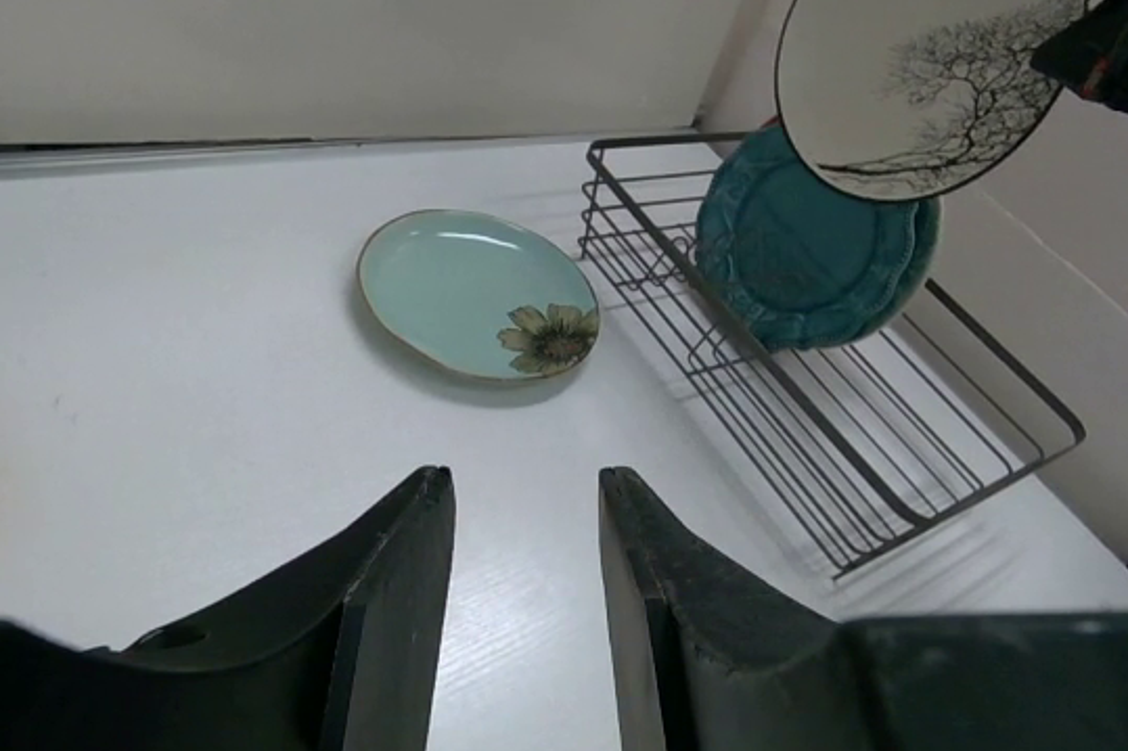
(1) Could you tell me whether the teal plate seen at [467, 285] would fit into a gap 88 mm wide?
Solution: no
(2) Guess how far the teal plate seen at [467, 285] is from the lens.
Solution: 68.1 cm
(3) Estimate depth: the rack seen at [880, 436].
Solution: 73.8 cm
